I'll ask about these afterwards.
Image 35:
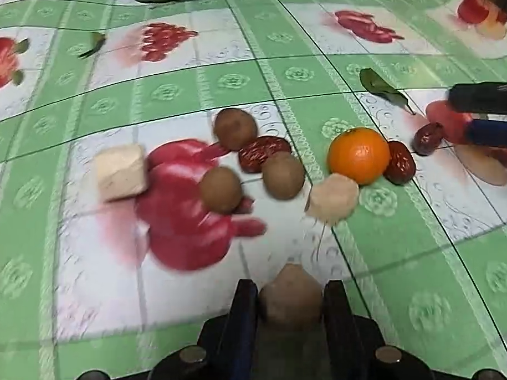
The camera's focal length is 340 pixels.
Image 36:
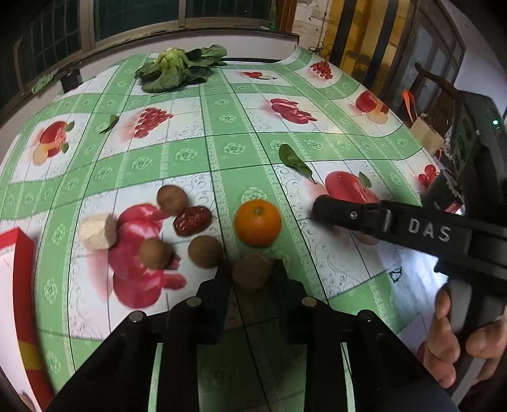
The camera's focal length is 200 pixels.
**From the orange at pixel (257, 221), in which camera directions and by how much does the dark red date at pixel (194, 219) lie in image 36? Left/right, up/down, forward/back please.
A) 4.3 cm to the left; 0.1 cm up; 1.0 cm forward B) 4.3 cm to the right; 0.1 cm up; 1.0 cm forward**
A) 4.3 cm to the left; 0.1 cm up; 1.0 cm forward

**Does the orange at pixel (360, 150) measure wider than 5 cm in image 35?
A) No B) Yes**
A) No

